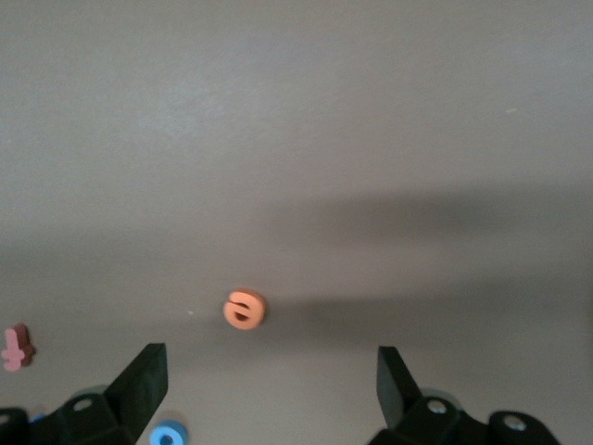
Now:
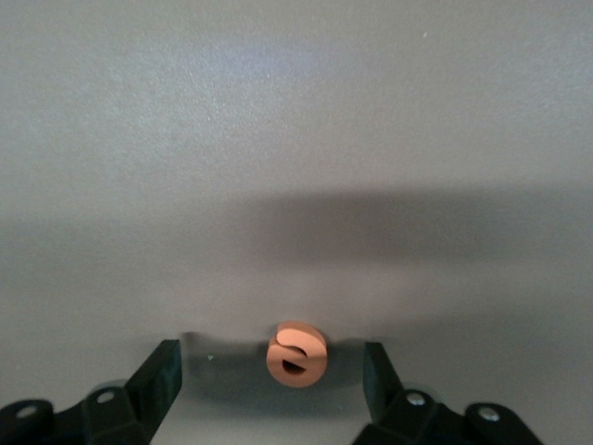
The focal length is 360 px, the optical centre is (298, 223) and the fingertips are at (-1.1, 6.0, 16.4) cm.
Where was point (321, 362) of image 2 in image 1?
[259, 312]
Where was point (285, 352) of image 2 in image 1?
[235, 306]
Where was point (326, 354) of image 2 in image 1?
[262, 307]
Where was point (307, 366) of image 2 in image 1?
[250, 315]
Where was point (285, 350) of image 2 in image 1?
[235, 306]
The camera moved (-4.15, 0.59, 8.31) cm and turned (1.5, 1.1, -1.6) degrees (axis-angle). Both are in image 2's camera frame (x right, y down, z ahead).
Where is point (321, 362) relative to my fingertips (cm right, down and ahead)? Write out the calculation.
In image 1: (259, 312)
Lens distortion: small
Corrected for the turn = (259, 312) rotated by (-1.5, -1.1, 1.6) degrees = (249, 321)
Disparity in x = 249 - 321 = -72 px
Pixels from centre = 249 - 298 = -49 px
Depth = (focal length * move right - pixels from centre * move ahead) / disparity = (360 * (-4.15) - (-49) * 8.31) / (-72) = (-1494 - (-407.19)) / (-72) = -1086.81 / (-72) = 15.1 cm
Right of the camera = (x - centre x) * depth / focal length = (321 - 298) * 15.1 / 360 = 1.0 cm
Down from the camera = (y - centre y) * depth / focal length = (362 - 223) * 15.1 / 360 = 5.8 cm
From the fingertips = (right, down, depth) - fingertips = (1.0, 5.8, 15.1) - (-1.1, 6.0, 16.4) = (2.1, -0.2, -1.3) cm
Is that point where the fingertips would close? maybe
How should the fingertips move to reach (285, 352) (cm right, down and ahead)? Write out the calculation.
In image 1: (235, 306)
Lens distortion: small
Corrected for the turn = (235, 306) rotated by (-1.5, -1.1, 1.6) degrees = (225, 314)
Disparity in x = 225 - 285 = -60 px
Pixels from centre = 225 - 298 = -73 px
Depth = (focal length * move right - pixels from centre * move ahead) / disparity = (360 * (-4.15) - (-73) * 8.31) / (-60) = (-1494 - (-606.63)) / (-60) = -887.37 / (-60) = 14.8 cm
Right of the camera = (x - centre x) * depth / focal length = (285 - 298) * 14.8 / 360 = -0.5 cm
Down from the camera = (y - centre y) * depth / focal length = (352 - 223) * 14.8 / 360 = 5.3 cm
From the fingertips = (right, down, depth) - fingertips = (-0.5, 5.3, 14.8) - (-1.1, 6.0, 16.4) = (0.6, -0.7, -1.6) cm
Is that point where the fingertips would close? yes
